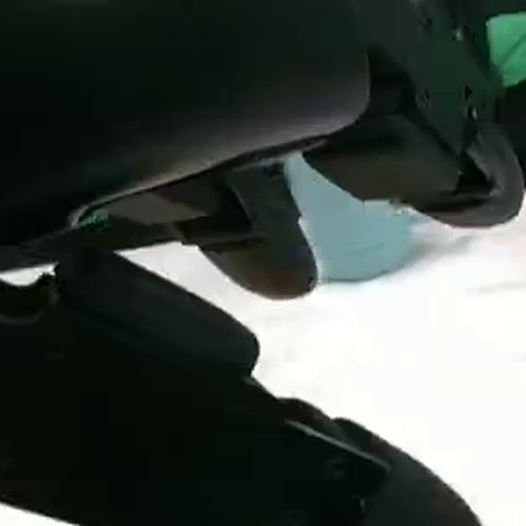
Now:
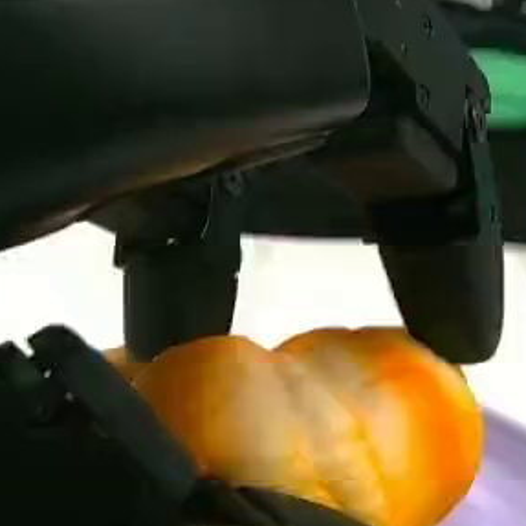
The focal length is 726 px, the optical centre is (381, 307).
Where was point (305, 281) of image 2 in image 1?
out of view
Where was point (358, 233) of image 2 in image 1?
out of view
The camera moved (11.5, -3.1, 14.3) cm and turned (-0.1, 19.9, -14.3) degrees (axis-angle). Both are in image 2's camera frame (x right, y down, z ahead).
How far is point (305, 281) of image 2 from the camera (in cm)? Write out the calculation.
Same point in image 1: out of view, so can't triangulate
Depth by eye: about 41.2 cm
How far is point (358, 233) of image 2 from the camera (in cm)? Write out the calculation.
Same point in image 1: out of view, so can't triangulate
Depth by eye: about 49.0 cm
